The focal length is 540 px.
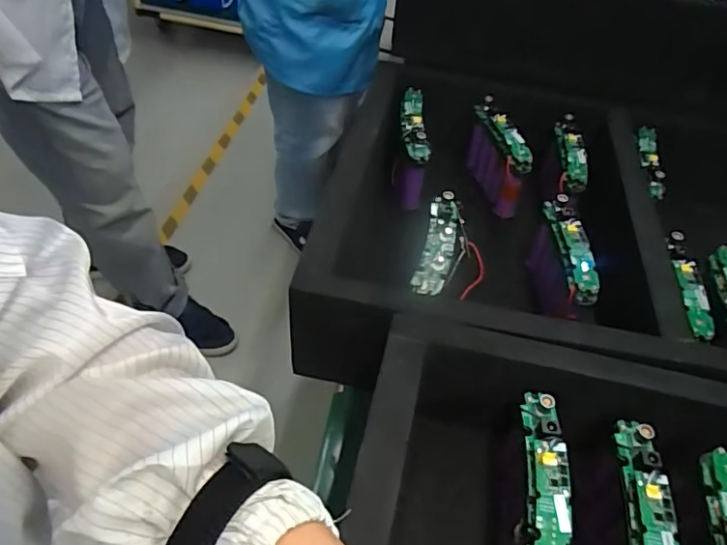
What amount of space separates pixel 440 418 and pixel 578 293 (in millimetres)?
146

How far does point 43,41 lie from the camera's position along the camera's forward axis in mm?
831

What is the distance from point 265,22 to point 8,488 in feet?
3.380

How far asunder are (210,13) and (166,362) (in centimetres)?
234.7

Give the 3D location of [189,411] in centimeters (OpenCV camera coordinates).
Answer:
(-8.4, 6.7, 27.1)

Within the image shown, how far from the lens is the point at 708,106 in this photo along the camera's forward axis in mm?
573

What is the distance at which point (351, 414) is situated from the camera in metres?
0.446

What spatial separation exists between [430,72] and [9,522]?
1.791ft

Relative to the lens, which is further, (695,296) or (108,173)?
(108,173)

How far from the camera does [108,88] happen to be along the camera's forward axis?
110.8 centimetres

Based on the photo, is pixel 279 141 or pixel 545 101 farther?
pixel 279 141

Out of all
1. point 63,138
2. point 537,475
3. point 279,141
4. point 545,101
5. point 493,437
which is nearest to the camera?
point 537,475

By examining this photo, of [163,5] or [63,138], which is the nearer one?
[63,138]

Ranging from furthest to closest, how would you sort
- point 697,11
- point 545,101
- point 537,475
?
point 545,101 → point 697,11 → point 537,475

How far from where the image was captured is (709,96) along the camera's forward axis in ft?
1.858

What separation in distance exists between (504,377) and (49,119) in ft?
2.863

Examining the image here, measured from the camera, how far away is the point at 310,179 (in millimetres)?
1358

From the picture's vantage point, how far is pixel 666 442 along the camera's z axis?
389 mm

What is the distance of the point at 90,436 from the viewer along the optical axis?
0.260 metres

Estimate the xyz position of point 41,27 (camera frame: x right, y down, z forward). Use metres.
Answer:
(-0.484, -0.370, 0.825)

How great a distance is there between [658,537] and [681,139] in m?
0.479

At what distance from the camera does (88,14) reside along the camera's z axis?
0.964 m

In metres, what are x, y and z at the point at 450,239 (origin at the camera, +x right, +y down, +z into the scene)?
(0.074, -0.028, 0.446)
